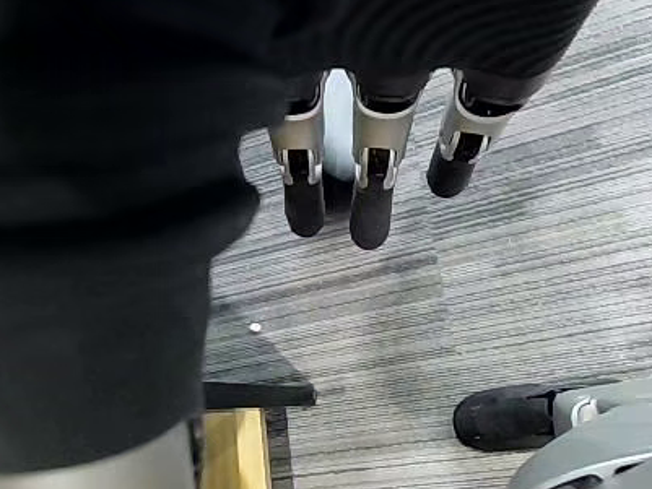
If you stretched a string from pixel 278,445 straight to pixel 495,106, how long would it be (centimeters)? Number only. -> 54.7
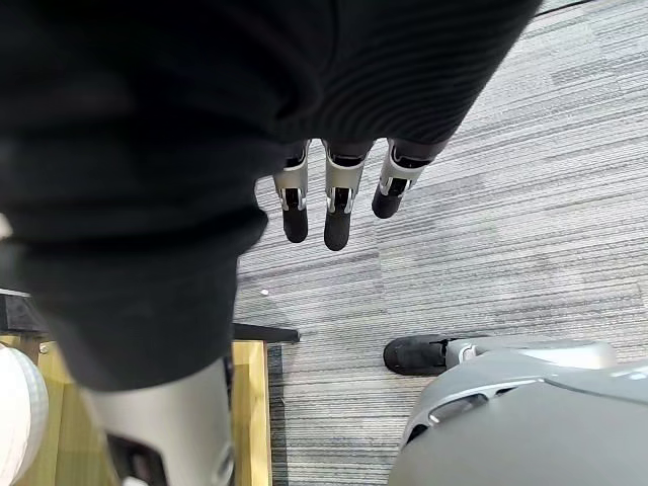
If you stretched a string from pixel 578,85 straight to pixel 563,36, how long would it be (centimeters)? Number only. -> 10.9
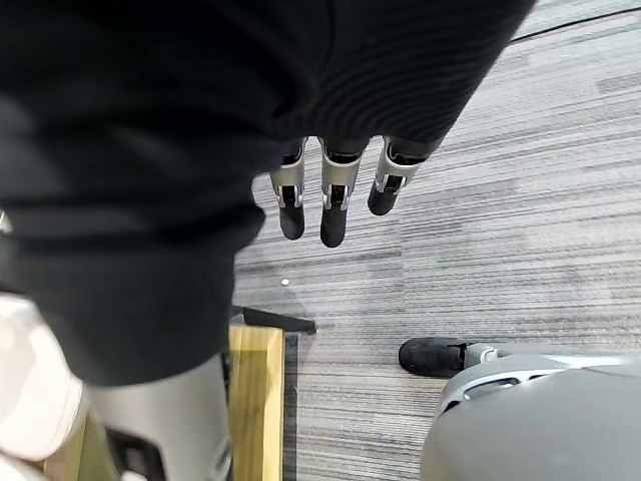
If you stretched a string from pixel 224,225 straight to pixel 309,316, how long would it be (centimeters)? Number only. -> 57.0
